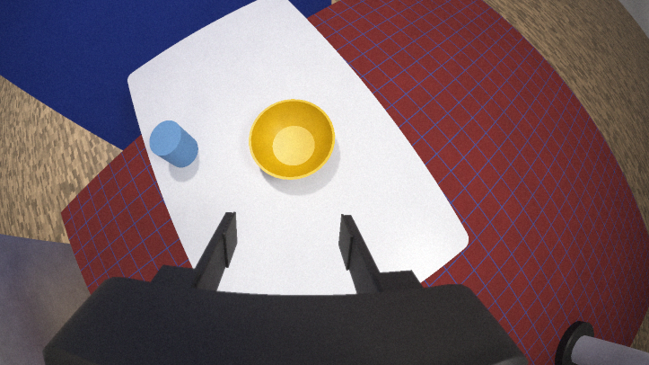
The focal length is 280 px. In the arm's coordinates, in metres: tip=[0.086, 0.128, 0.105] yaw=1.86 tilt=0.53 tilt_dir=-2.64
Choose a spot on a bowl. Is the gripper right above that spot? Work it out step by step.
Bowl: pixel (292, 139)
Going straight down, the gripper lands at: (306, 238)
Offset right in the picture: about -0.019 m
Offset up in the picture: about 0.123 m
Picture right, in the arm's axes = (cos(yaw), sin(yaw)) = (cos(1.86), sin(1.86)) = (-0.285, 0.958)
Picture up, in the arm's axes = (-sin(yaw), cos(yaw)) = (-0.958, -0.285)
Move = offset right * picture right + offset up * picture up = -0.019 * (-0.285, 0.958) + 0.123 * (-0.958, -0.285) = (-0.112, -0.053) m
Goal = tip + move = (0.086, 0.128) + (-0.112, -0.053) = (-0.026, 0.075) m
Length of the move = sqrt((-0.112)^2 + (-0.053)^2) = 0.124 m
Lined up (within 0.02 m)? 0.124 >= 0.02, so no
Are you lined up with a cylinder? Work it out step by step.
Cylinder: pixel (173, 144)
Going straight down, the gripper lands at: (306, 238)
Offset right in the picture: about -0.159 m
Offset up in the picture: about 0.104 m
Picture right, in the arm's axes = (cos(yaw), sin(yaw)) = (cos(1.86), sin(1.86)) = (-0.285, 0.958)
Picture up, in the arm's axes = (-sin(yaw), cos(yaw)) = (-0.958, -0.285)
Move = offset right * picture right + offset up * picture up = -0.159 * (-0.285, 0.958) + 0.104 * (-0.958, -0.285) = (-0.054, -0.182) m
Goal = tip + move = (0.086, 0.128) + (-0.054, -0.182) = (0.032, -0.054) m
Length of the move = sqrt((-0.054)^2 + (-0.182)^2) = 0.190 m
Lined up (within 0.02 m)? 0.190 >= 0.02, so no
